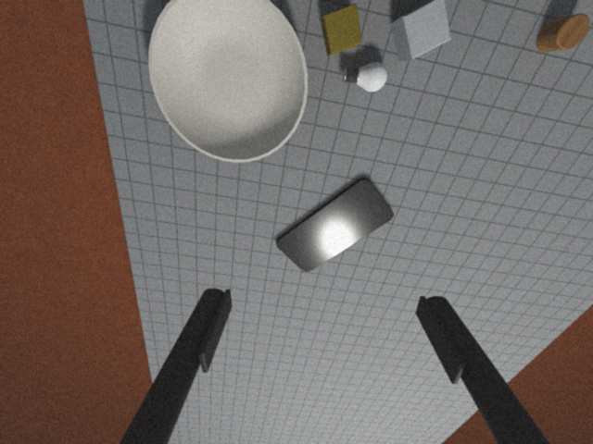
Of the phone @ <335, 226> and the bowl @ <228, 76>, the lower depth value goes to the bowl.
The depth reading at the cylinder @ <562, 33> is 22.6 cm.
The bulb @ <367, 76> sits 24.3 cm from the camera.
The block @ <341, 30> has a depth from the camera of 22.0 cm.
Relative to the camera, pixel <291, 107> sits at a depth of 26.0 cm.
